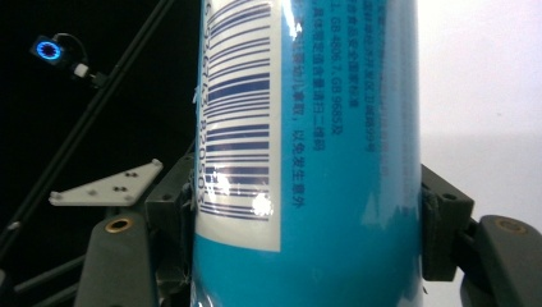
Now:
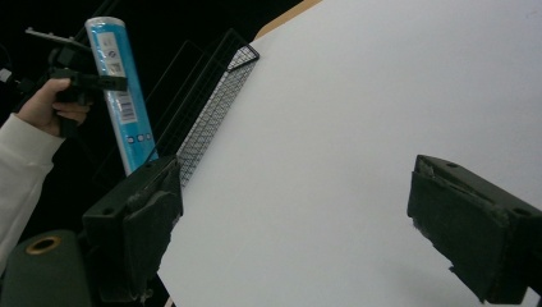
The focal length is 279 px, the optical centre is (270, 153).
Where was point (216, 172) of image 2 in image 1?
hidden
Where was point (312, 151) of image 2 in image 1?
[523, 205]
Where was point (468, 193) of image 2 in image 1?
on the gripper
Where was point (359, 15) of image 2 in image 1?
out of view
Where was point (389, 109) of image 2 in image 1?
out of view
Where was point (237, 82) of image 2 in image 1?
hidden
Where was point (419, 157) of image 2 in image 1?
on the gripper
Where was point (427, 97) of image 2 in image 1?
out of view
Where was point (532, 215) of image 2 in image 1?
on the gripper
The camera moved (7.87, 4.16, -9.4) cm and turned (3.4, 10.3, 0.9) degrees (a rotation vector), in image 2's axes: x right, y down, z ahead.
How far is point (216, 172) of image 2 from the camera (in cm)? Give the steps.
Match in image 1: hidden, so can't triangulate
Estimated depth ≈ 42.1 cm
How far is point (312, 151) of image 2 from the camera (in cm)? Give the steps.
Match in image 1: (523, 205)
Lens distortion: small
Corrected for the turn = (523, 205) rotated by (-3.4, -10.3, -0.9) degrees = (447, 211)
Disparity in x = 447 - 312 = 135 px
Pixels from centre = 447 - 270 = 177 px
Depth = (focal length × move right - pixels from centre × move ahead) / disparity = (279 × 7.87 - 177 × (-9.4)) / 135 = (2195.73 - (-1663.8)) / 135 = 3859.53 / 135 = 28.6 cm
